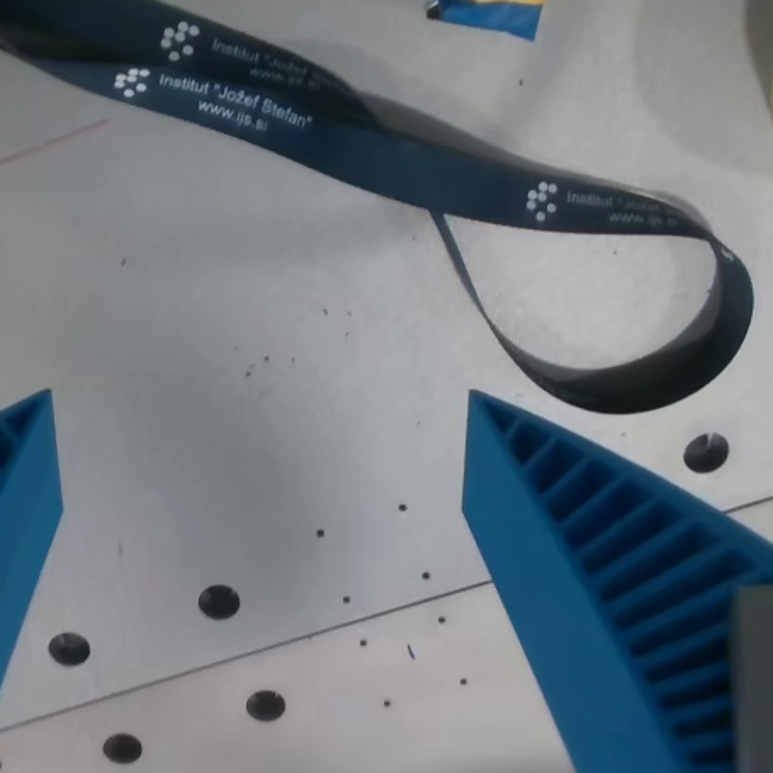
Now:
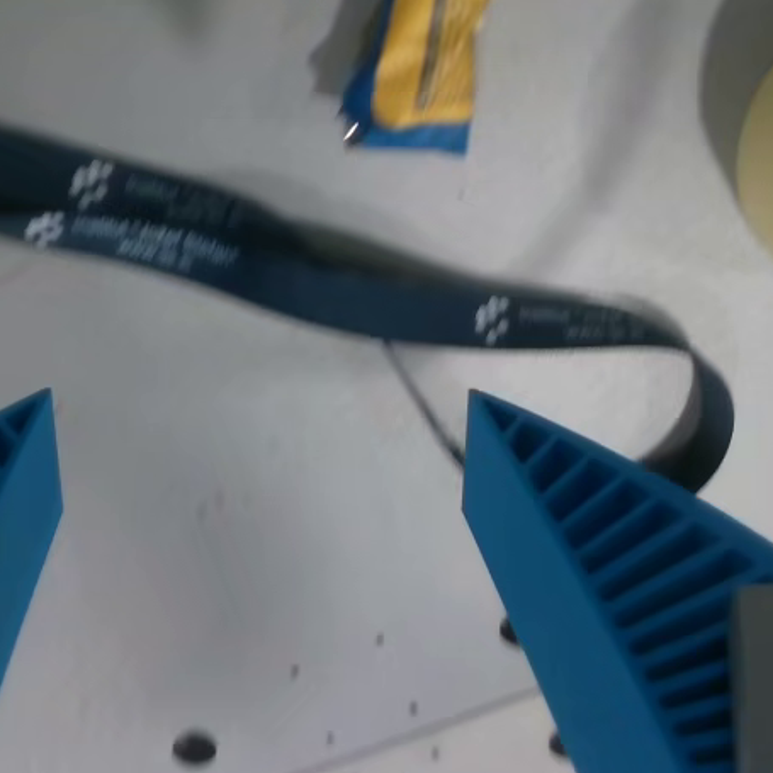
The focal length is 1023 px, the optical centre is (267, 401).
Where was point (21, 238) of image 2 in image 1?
[109, 90]
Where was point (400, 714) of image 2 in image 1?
[414, 580]
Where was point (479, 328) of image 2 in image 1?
[530, 208]
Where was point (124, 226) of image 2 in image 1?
[206, 87]
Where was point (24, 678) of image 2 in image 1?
[67, 525]
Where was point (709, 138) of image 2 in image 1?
[754, 44]
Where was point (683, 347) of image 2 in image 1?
[711, 241]
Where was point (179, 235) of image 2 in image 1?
[256, 100]
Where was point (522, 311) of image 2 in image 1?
[569, 196]
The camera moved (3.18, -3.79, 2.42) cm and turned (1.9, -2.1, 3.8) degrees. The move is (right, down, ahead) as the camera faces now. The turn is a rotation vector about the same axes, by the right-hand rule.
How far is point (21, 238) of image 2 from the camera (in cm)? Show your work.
Match in image 1: (109, 90)
Lens distortion: small
With the camera's turn undone = (109, 90) rotated by (-1.9, 2.1, -3.8) degrees = (130, 138)
Shift in x = 130 - 21 = 109 px
Pixels from centre = 130 - 267 = -137 px
Depth = (focal length × move right - pixels from centre × move ahead) / shift = (1023 × 3.18 - (-137) × 2.42) / 109 = (3253.14 - (-331.54)) / 109 = 3584.68 / 109 = 32.9 cm
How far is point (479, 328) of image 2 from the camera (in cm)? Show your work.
Match in image 1: (530, 208)
Lens distortion: small
With the camera's turn undone = (530, 208) rotated by (-1.9, 2.1, -3.8) degrees = (556, 223)
Shift in y = 223 - 328 = -105 px
Pixels from centre = 223 - 401 = -178 px
Depth = (focal length × move down - pixels from centre × move ahead) / shift = (1023 × (-3.79) - (-178) × 2.42) / (-105) = (-3877.17 - (-430.76)) / (-105) = -3446.41 / (-105) = 32.8 cm
